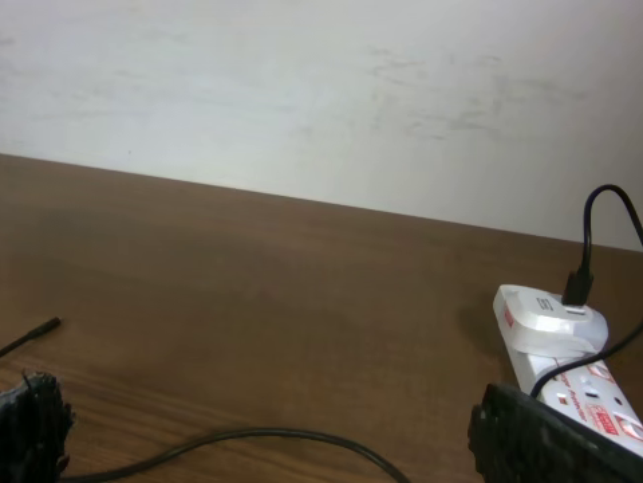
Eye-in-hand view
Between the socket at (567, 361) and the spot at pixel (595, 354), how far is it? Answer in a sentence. The spot at pixel (595, 354) and the socket at (567, 361) are 1.0 in apart.
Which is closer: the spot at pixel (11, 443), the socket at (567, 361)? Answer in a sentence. Of the spot at pixel (11, 443) and the socket at (567, 361), the one in front from the camera's view is the spot at pixel (11, 443).
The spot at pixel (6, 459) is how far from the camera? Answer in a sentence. The photo places the spot at pixel (6, 459) at a depth of 2.8 in.
